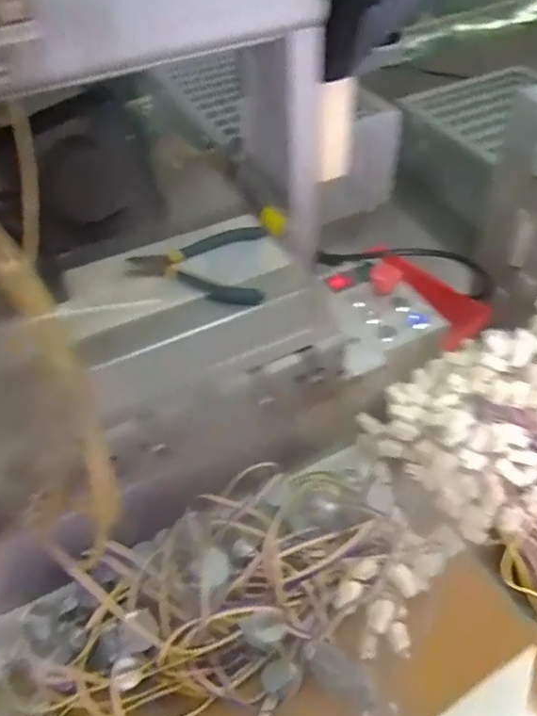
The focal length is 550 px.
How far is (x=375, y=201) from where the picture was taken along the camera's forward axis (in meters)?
0.972

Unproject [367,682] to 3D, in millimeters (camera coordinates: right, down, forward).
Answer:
(79, 259, 440)

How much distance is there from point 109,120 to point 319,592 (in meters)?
0.452

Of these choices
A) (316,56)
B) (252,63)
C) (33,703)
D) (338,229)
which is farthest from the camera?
(338,229)

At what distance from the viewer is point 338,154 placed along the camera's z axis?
1.831ft

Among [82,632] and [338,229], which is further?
[338,229]

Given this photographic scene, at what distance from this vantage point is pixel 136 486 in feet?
1.452

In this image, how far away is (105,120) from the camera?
19.61 inches

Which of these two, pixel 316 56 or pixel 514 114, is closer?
pixel 316 56

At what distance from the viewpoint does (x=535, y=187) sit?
1.941ft

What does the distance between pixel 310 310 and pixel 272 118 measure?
0.204 m

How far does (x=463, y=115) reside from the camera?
96.9 centimetres

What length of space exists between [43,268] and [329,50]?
1.038 feet

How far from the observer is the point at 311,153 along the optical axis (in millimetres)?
543

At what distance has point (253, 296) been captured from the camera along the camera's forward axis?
44.1 cm

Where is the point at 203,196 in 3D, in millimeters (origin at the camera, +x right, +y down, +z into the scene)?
(-68, -171, 577)

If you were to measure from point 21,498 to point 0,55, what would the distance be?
0.281 meters

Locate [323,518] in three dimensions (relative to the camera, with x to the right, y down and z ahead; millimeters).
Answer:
(43, 126, 430)

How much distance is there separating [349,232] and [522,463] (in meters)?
0.664

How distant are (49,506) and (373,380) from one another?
29.5cm

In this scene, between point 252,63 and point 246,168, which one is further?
point 246,168

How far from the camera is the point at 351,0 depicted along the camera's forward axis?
17.51 inches

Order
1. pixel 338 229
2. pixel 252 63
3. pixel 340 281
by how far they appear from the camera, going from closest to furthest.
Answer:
pixel 252 63
pixel 340 281
pixel 338 229
